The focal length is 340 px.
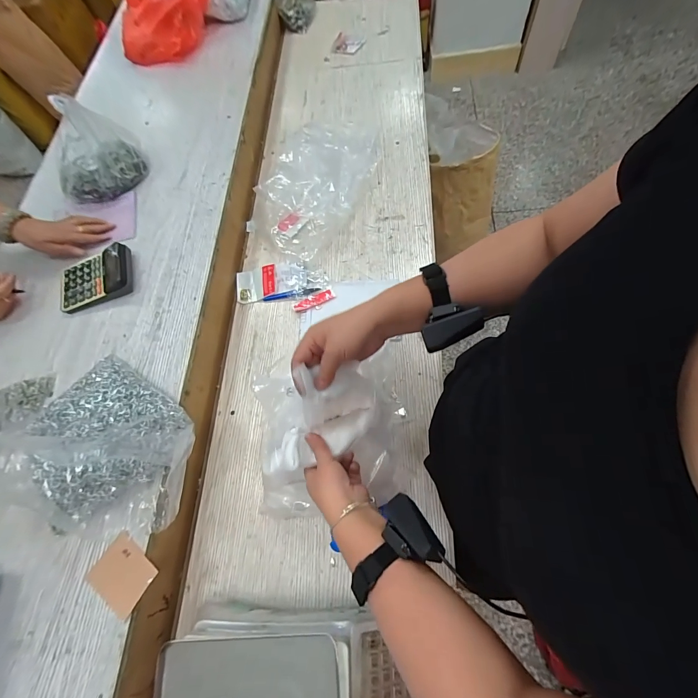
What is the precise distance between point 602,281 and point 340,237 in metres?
0.611

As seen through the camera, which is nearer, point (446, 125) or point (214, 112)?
point (214, 112)

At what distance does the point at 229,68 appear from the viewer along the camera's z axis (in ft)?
2.984

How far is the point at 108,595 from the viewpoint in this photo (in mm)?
477

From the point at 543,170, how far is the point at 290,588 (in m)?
2.074

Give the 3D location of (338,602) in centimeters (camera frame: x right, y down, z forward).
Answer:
(-1.6, 38.5, 52.1)

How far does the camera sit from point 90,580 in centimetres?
48.1

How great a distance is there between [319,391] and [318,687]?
341 mm

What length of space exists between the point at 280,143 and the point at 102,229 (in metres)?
0.487

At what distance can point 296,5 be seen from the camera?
1058mm

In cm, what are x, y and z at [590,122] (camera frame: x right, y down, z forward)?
(129.3, -121.0, 183.1)

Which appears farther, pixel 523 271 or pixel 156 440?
pixel 156 440

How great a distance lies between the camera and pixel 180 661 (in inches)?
16.37

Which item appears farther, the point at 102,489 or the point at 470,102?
the point at 470,102

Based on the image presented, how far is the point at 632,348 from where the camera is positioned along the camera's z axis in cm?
25.1

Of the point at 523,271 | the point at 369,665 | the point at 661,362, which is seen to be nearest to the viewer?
the point at 661,362

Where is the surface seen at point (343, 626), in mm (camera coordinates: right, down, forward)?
(-7, 357, 440)

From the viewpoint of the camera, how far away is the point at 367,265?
74.1 cm

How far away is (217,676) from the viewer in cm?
40.9

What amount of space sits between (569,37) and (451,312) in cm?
256.3

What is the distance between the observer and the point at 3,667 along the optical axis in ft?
1.531

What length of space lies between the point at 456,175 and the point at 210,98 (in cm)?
68.5

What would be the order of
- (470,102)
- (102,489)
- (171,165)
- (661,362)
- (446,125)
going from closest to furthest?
(661,362) < (102,489) < (171,165) < (446,125) < (470,102)
